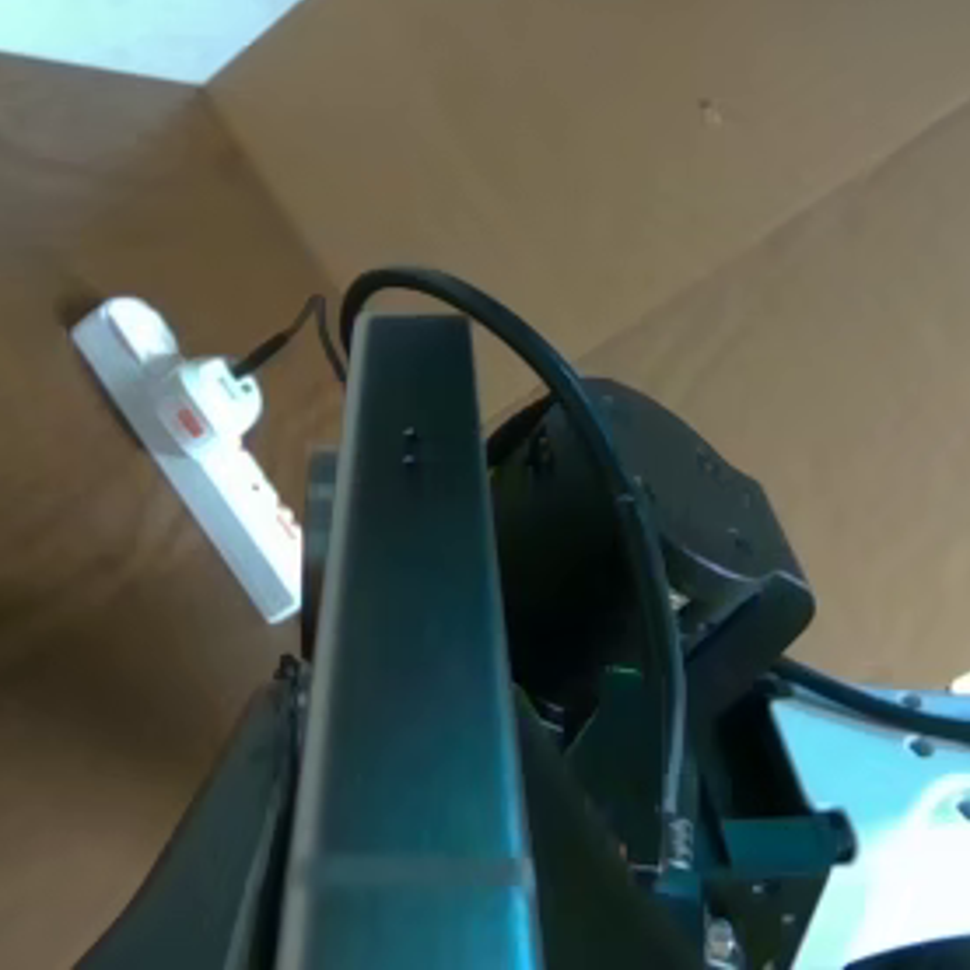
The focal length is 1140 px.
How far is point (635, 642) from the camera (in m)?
0.22
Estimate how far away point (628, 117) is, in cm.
96.4
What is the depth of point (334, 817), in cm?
6.6
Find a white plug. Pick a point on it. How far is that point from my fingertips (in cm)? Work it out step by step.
Where the fingertips would meet: at (415, 744), depth ≈ 9.5 cm
White plug: at (187, 404), depth ≈ 63.2 cm
Forward = object depth - fingertip depth = 63.2 - 9.5 = 53.7 cm
Right of the fingertips ≈ -13.2 cm
Down from the fingertips ≈ 0.1 cm
Distance = √(forward² + right² + down²) = √(53.7² + (-13.2)² + 0.1²) = 55.3 cm
